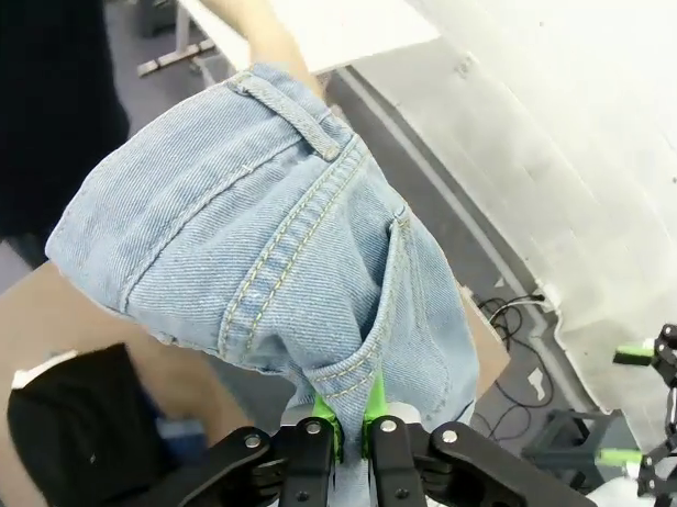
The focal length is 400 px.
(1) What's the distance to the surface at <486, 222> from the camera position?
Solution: 1.855m
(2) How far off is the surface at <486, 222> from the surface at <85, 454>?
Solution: 1.858m
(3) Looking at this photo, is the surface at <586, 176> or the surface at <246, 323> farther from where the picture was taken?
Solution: the surface at <586, 176>
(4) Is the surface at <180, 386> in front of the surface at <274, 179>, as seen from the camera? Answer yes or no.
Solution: no
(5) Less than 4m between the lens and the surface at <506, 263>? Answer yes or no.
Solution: yes
